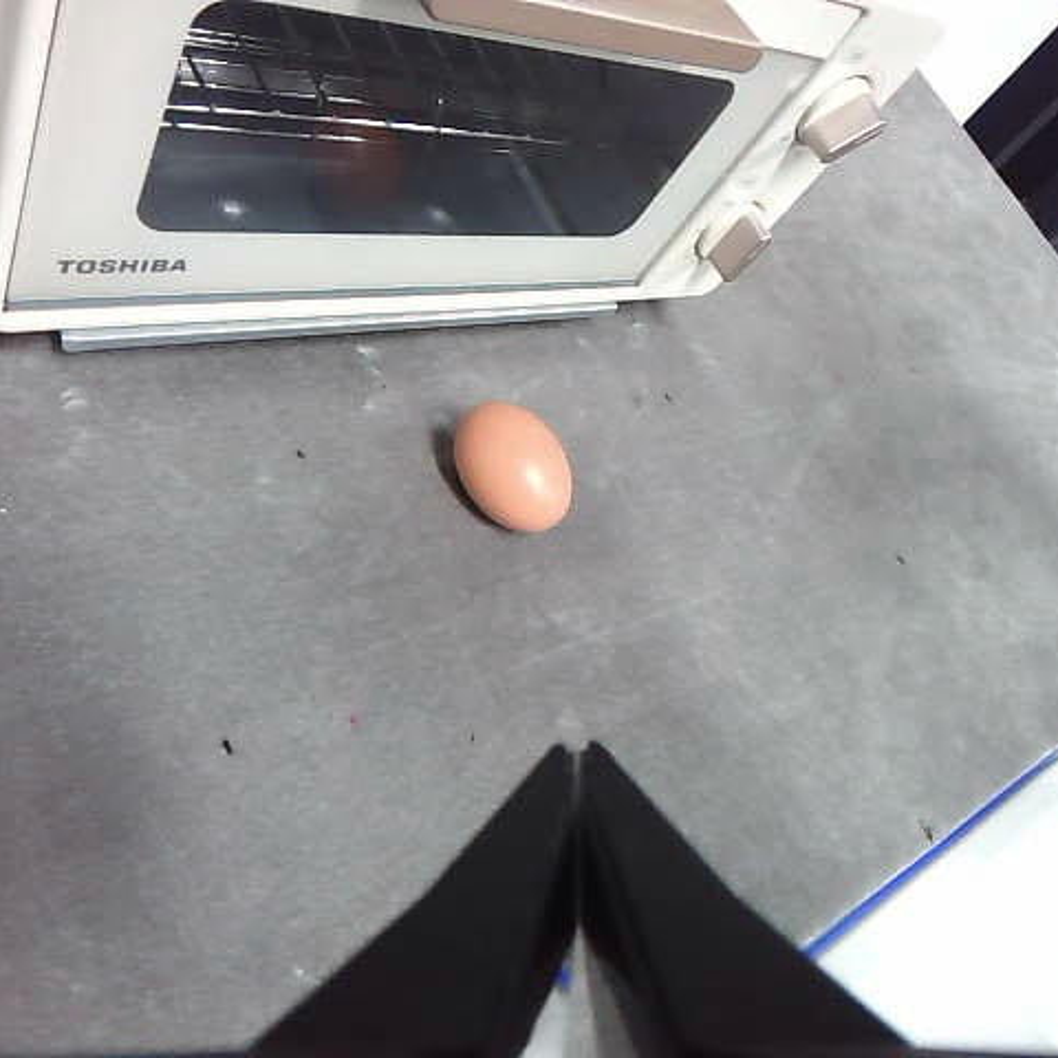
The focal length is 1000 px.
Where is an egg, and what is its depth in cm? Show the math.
Pixel: (510, 457)
Edges: (463, 417), (563, 517)
Apparent size = √((563 − 463)² + (517 − 417)²) = 141 px
True size ≈ 5.9 cm
Depth = focal length × true size ÷ apparent size = 1000 × 5.9 ÷ 141 = 41.8 cm
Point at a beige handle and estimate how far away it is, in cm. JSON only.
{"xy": [642, 38], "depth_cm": 30.0}
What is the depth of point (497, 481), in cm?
41.0
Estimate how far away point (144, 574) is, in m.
0.34
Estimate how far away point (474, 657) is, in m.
0.39
